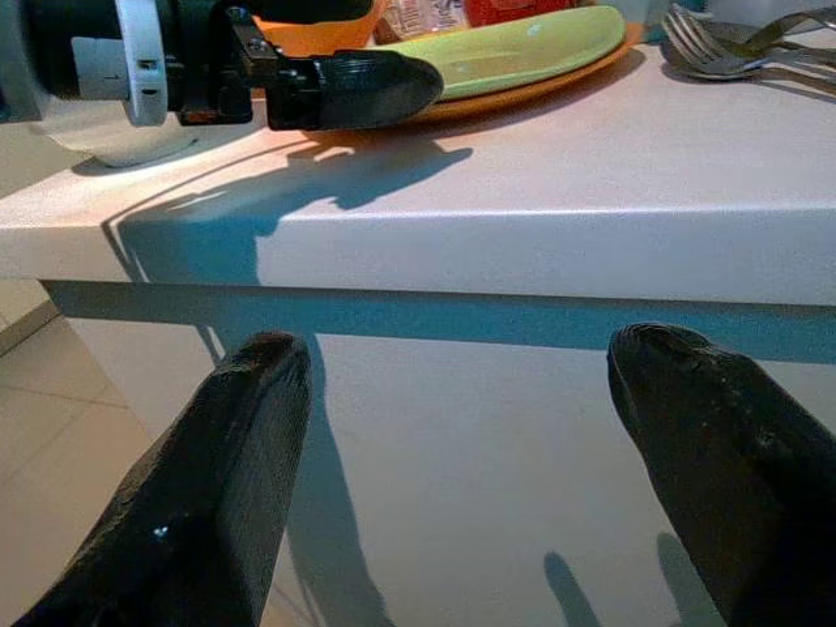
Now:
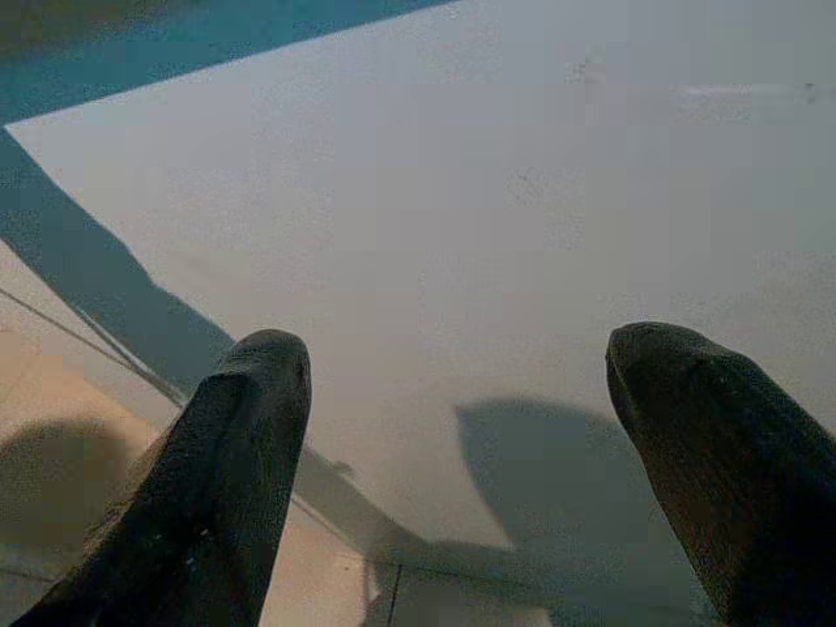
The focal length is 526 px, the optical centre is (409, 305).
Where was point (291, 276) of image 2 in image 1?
[421, 470]
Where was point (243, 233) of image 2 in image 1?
[398, 437]
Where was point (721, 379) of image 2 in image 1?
on the gripper
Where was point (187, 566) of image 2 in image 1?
on the gripper
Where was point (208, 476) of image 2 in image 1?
on the gripper
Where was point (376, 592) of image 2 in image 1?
out of view
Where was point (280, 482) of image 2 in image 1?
on the gripper
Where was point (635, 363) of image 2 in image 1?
on the gripper
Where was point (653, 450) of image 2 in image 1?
on the gripper
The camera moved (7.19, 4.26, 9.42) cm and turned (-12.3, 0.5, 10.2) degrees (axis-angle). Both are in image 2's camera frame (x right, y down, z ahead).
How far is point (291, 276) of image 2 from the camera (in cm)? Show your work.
Same point in image 1: (421, 470)
Lens distortion: small
Corrected for the turn = (421, 470) rotated by (12.3, -0.5, -10.2) degrees = (434, 349)
Parallax in x = 434 - 291 = 143 px
Pixels from centre = 434 - 409 = 25 px
Depth = (focal length × move right - pixels from centre × move ahead) / parallax = (526 × 7.19 - 25 × 9.42) / 143 = (3781.94 - 235.5) / 143 = 3546.44 / 143 = 24.8 cm
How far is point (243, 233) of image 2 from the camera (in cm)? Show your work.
Same point in image 1: (398, 437)
Lens distortion: small
Corrected for the turn = (398, 437) rotated by (12.3, -0.5, -10.2) degrees = (407, 322)
Parallax in x = 407 - 243 = 164 px
Pixels from centre = 407 - 409 = -2 px
Depth = (focal length × move right - pixels from centre × move ahead) / parallax = (526 × 7.19 - (-2) × 9.42) / 164 = (3781.94 - (-18.84)) / 164 = 3800.78 / 164 = 23.2 cm
